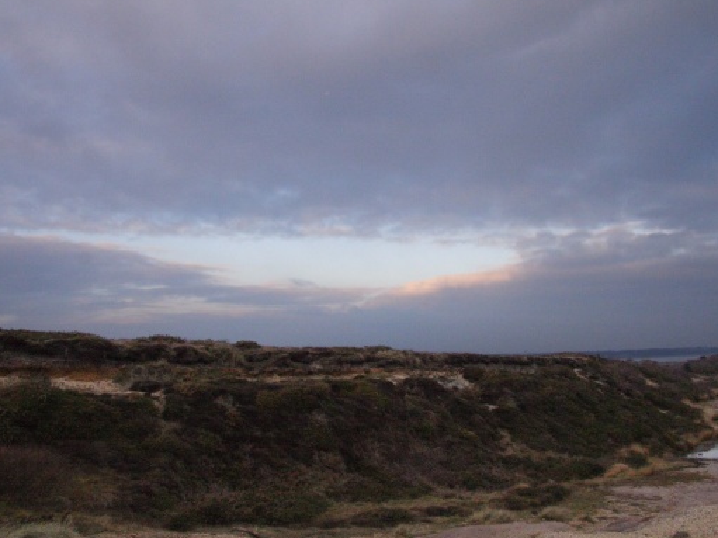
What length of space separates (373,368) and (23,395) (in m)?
22.1

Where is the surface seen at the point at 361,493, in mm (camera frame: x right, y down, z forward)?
(105, 8321, 21620)

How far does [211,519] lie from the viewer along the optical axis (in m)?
17.3

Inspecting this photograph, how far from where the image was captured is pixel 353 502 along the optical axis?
20.9 m

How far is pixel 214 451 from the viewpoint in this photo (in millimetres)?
22211

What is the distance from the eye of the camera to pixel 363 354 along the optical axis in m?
43.2

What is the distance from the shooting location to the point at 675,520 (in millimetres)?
17595

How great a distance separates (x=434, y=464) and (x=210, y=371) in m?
13.1

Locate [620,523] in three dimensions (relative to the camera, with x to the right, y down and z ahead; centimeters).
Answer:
(803, 783, 1797)

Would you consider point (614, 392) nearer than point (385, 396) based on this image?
No

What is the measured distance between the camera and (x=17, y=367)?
26609 millimetres

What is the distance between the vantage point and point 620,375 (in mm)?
58702

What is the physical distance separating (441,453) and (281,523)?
37.3ft

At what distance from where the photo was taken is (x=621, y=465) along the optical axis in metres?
29.0

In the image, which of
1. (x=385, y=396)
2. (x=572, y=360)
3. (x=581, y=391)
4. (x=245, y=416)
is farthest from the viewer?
(x=572, y=360)

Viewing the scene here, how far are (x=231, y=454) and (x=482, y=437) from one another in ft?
46.6

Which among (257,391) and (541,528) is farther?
(257,391)

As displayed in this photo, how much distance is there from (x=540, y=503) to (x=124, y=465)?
14363 mm

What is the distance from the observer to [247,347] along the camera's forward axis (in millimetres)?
41673

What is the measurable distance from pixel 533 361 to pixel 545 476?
31215mm

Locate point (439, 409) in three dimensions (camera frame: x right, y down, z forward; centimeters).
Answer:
(444, 781, 3243)

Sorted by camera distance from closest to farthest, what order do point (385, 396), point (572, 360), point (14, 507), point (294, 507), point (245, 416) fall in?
point (14, 507)
point (294, 507)
point (245, 416)
point (385, 396)
point (572, 360)

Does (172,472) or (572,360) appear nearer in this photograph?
(172,472)
